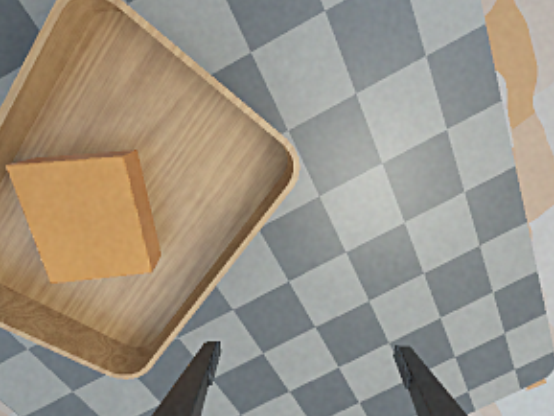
(1) What's the range from the camera to the box seen at (89, 215)?
Solution: 0.220 m
(2) Could you estimate how far the tray seen at (184, 171) is from the camera?
Solution: 0.249 m
(3) Depth-wise, the surface at (250, 363) or the surface at (424, 81): which comes first?
Solution: the surface at (424, 81)
